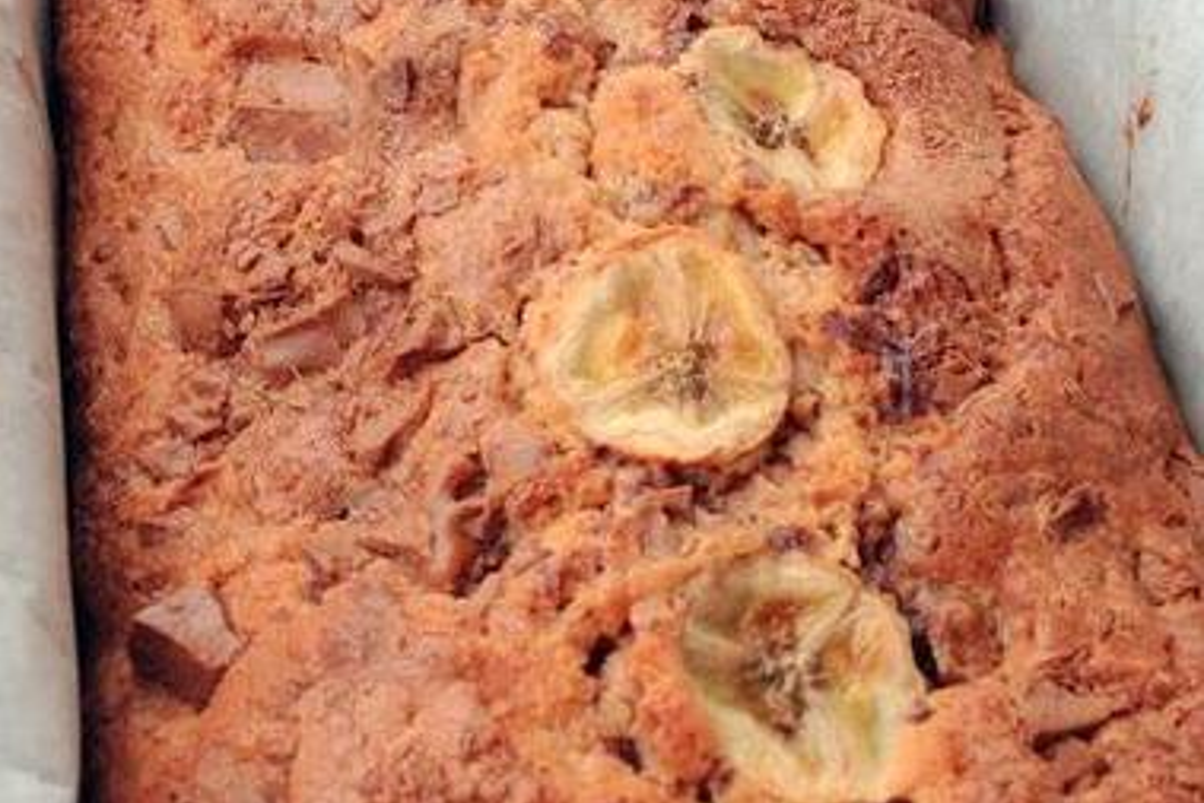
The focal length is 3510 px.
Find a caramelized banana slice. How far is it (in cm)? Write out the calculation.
Location: (802, 677)
Edges: (735, 566), (875, 801)
Apparent span = sqrt((875 - 735)^2 + (801 - 566)^2) = 274 px
Actual span: about 2.9 cm
Distance = focal length * actual span / apparent span = 3510 * 2.9 / 274 = 37.1 cm
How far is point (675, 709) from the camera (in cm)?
36.1
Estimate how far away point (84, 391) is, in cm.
41.2
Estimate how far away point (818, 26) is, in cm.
43.4
